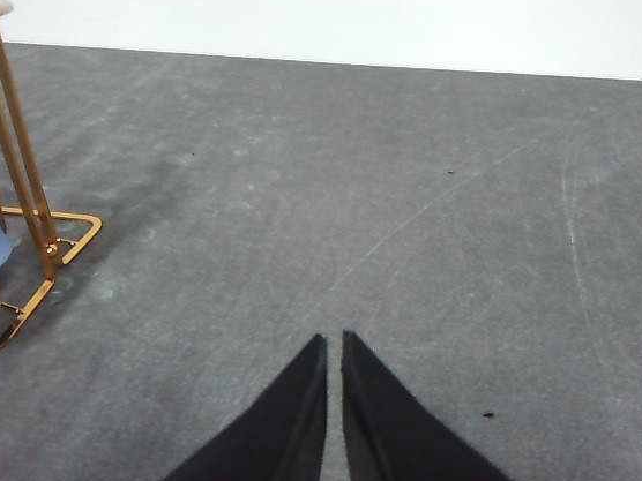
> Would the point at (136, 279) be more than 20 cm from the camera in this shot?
yes
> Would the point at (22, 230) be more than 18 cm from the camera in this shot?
yes
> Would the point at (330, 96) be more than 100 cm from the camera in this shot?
no
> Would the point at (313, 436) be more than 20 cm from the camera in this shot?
no
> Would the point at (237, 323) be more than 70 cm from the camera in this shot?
no
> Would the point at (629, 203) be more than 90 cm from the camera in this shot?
no
